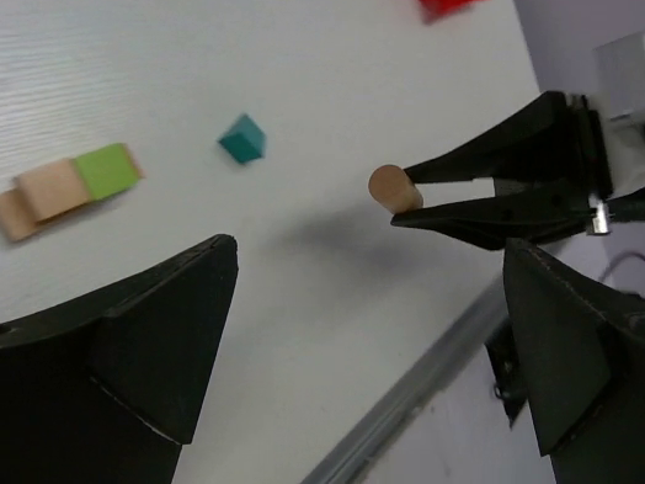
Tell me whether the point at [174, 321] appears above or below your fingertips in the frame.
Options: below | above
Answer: below
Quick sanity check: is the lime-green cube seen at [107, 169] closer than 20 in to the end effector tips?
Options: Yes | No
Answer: Yes
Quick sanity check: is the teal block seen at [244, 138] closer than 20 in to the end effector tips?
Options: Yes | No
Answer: Yes
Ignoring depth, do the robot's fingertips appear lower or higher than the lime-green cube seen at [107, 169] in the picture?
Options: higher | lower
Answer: lower
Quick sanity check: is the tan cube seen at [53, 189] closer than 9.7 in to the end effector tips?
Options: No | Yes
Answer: Yes
